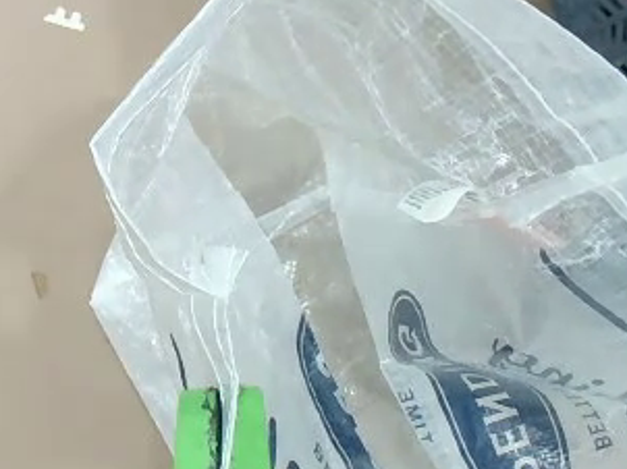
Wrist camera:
**Question:** Pixel (75, 306): less than 8.4 inches from camera? Answer yes or no.
**Answer:** No.

**Question:** Which is further off, pixel (619, 67) or pixel (28, 420)? Reply in plain English.
**Answer:** Pixel (619, 67), I'd say.

**Question:** What's the as-the-crow-flies distance from pixel (179, 1) to pixel (94, 204)? Reply in plain English.
**Answer:** It comes to 5 inches.

**Question:** When you look at this picture and think about how far things are from the camera, which would you say is nearer, pixel (605, 11) or pixel (42, 370)? Reply in plain English.
**Answer:** Pixel (42, 370) is closer to the camera.

